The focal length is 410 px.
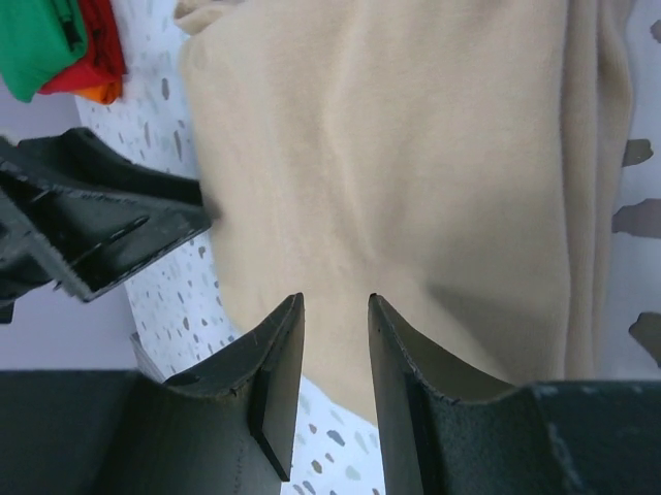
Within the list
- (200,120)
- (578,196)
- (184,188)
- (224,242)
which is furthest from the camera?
(184,188)

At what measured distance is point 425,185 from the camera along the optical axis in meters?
0.143

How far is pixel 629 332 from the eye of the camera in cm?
12.6

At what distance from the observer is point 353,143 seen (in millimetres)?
158

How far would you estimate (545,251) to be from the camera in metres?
0.118

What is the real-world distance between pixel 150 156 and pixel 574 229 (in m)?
0.398

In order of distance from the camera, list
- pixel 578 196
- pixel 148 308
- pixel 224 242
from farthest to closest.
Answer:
pixel 148 308 → pixel 224 242 → pixel 578 196

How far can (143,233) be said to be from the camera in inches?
9.30

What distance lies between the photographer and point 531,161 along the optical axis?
11.3 cm

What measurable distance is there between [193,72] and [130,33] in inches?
7.24

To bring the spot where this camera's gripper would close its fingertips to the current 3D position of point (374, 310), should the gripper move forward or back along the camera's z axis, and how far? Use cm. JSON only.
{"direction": "back", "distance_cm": 2.1}

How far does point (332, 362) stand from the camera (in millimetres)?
215

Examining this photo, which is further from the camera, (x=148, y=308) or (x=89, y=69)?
(x=148, y=308)

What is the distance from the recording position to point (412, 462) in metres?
0.065

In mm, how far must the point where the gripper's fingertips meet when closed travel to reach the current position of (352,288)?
41

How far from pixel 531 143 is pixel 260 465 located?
4.08 inches

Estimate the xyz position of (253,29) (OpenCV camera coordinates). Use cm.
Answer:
(-3.7, -9.8, 17.5)

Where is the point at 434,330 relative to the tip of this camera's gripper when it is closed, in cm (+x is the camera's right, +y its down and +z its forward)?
(3.9, 1.2, 1.0)

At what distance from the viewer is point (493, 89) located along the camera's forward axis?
0.375 feet

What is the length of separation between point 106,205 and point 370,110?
166 millimetres

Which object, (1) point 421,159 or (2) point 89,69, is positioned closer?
(1) point 421,159

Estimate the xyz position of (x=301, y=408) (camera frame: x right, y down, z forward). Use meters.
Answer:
(-0.030, 0.123, 0.321)

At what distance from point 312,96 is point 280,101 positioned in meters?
0.018

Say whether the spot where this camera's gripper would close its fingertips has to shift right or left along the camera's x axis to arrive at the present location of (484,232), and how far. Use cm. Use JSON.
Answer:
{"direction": "right", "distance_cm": 4.8}

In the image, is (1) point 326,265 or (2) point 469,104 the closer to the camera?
(2) point 469,104

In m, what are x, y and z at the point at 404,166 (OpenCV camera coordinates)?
(0.024, -0.032, 0.146)

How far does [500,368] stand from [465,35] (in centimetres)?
10.7
